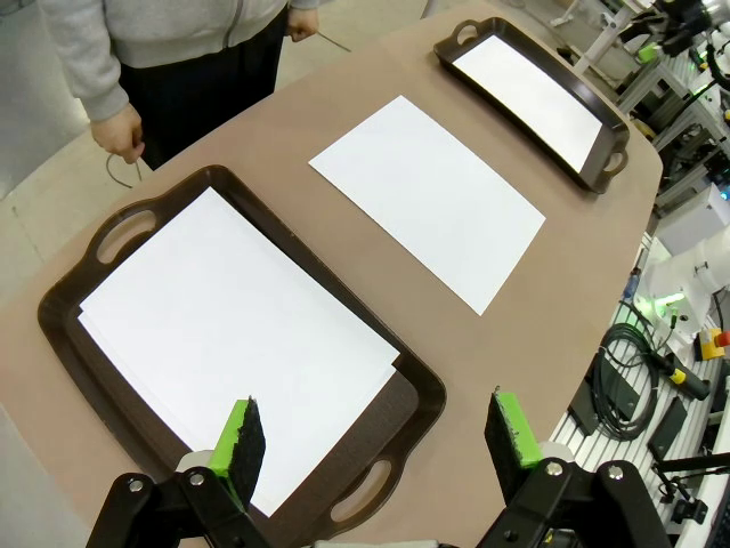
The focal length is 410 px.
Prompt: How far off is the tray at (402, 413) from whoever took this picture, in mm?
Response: I'd say 432 millimeters.

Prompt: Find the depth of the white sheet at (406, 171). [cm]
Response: 55.3 centimeters.

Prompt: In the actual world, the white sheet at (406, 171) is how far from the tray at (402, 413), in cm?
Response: About 31.8 centimeters.

